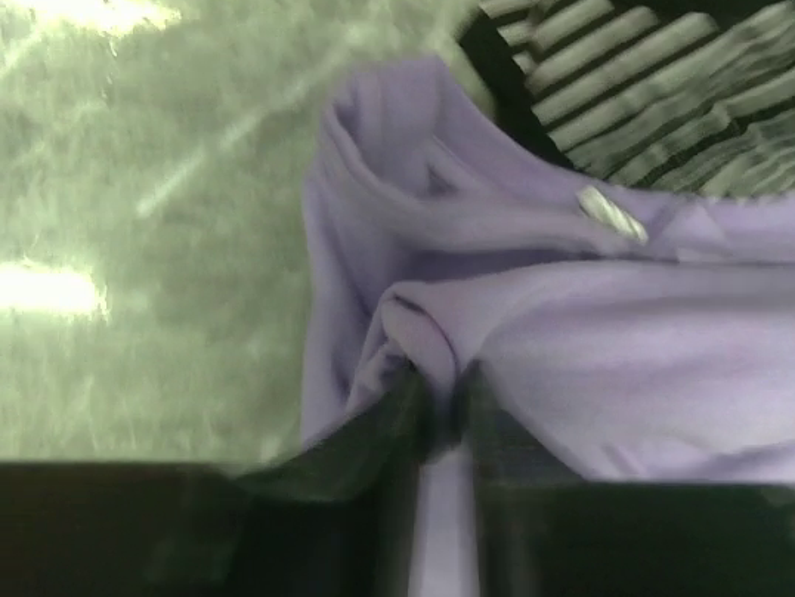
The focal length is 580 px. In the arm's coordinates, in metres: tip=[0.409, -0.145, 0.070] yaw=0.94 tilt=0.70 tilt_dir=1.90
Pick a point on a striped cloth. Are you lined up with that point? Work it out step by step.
Striped cloth: pixel (714, 71)
Going straight down, the gripper lands at: (382, 304)
Gap right in the picture ≈ 0.087 m
Gap up in the picture ≈ 0.075 m
Picture right, in the arm's axes = (cos(yaw), sin(yaw)) = (cos(0.94), sin(0.94)) = (0.590, 0.808)
Picture up, in the arm's axes = (-sin(yaw), cos(yaw)) = (-0.808, 0.590)
Move = gap right * picture right + gap up * picture up = 0.087 * (0.590, 0.808) + 0.075 * (-0.808, 0.590) = (-0.009, 0.115) m
New position = tip + move = (0.409, -0.145) + (-0.009, 0.115) = (0.400, -0.030) m
Length of the move = sqrt((-0.009)^2 + 0.115^2) = 0.115 m
Lined up (within 0.02 m)? 0.115 >= 0.02, so no
